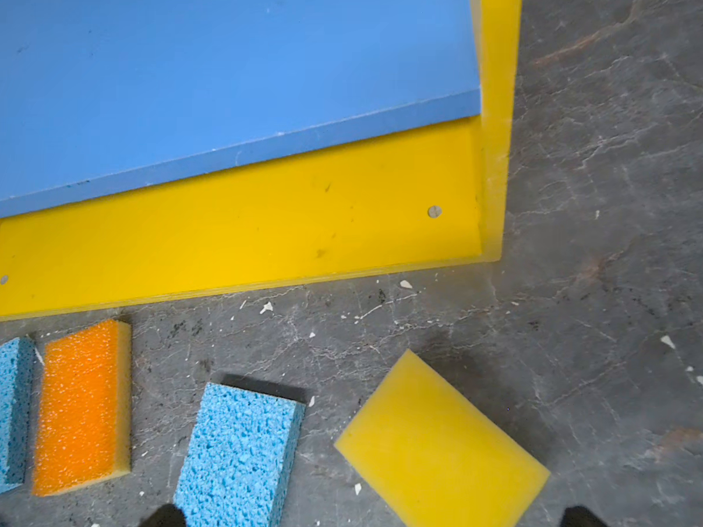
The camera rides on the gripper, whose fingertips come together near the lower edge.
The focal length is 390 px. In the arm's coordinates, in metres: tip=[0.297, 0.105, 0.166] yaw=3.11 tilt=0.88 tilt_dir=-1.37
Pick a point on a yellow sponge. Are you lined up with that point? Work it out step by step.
Yellow sponge: at (458, 481)
Spot straight below the gripper: (433, 489)
Error right in the image: about 0.014 m
Error up in the image: about 0.003 m
Image right, in the arm's axes = (cos(yaw), sin(yaw)) = (cos(3.11), sin(3.11)) = (-1.000, 0.032)
Image up, in the arm's axes = (-sin(yaw), cos(yaw)) = (-0.032, -1.000)
Move = error right * image right + error up * image up = 0.014 * (-1.000, 0.032) + 0.003 * (-0.032, -1.000) = (-0.014, -0.003) m
New position = tip + move = (0.297, 0.105) + (-0.014, -0.003) = (0.283, 0.102) m
Length of the move = sqrt((-0.014)^2 + (-0.003)^2) = 0.014 m
Lined up (within 0.02 m)? 0.014 < 0.02, so yes
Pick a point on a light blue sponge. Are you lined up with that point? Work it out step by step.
Light blue sponge: at (229, 496)
Spot straight below the gripper: (433, 489)
Error right in the image: about -0.135 m
Error up in the image: about -0.006 m
Image right, in the arm's axes = (cos(yaw), sin(yaw)) = (cos(3.11), sin(3.11)) = (-1.000, 0.032)
Image up, in the arm's axes = (-sin(yaw), cos(yaw)) = (-0.032, -1.000)
Move = error right * image right + error up * image up = -0.135 * (-1.000, 0.032) + (-0.006) * (-0.032, -1.000) = (0.135, 0.002) m
New position = tip + move = (0.297, 0.105) + (0.135, 0.002) = (0.432, 0.107) m
Length of the move = sqrt(0.135^2 + 0.002^2) = 0.135 m
Lined up (within 0.02 m)? 0.135 >= 0.02, so no
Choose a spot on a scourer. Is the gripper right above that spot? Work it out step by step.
Scourer: at (81, 450)
Spot straight below the gripper: (433, 489)
Error right in the image: about -0.260 m
Error up in the image: about 0.022 m
Image right, in the arm's axes = (cos(yaw), sin(yaw)) = (cos(3.11), sin(3.11)) = (-1.000, 0.032)
Image up, in the arm's axes = (-sin(yaw), cos(yaw)) = (-0.032, -1.000)
Move = error right * image right + error up * image up = -0.260 * (-1.000, 0.032) + 0.022 * (-0.032, -1.000) = (0.259, -0.030) m
New position = tip + move = (0.297, 0.105) + (0.259, -0.030) = (0.556, 0.075) m
Length of the move = sqrt(0.259^2 + (-0.030)^2) = 0.261 m
Lined up (within 0.02 m)? 0.261 >= 0.02, so no
